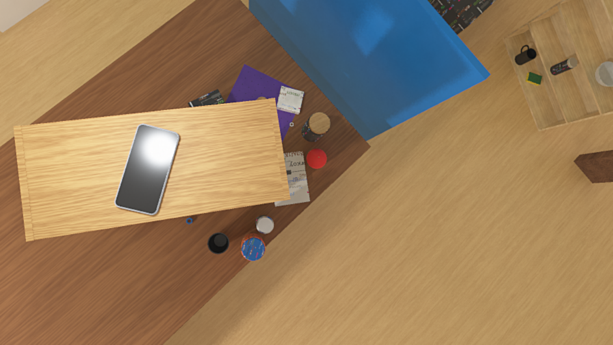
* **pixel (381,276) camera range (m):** 2.10
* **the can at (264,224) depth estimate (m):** 1.11
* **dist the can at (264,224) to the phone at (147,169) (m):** 0.53
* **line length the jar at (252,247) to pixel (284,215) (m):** 0.20
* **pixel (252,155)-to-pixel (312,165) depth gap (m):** 0.57
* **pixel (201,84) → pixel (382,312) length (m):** 1.59
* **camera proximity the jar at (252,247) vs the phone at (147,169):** phone
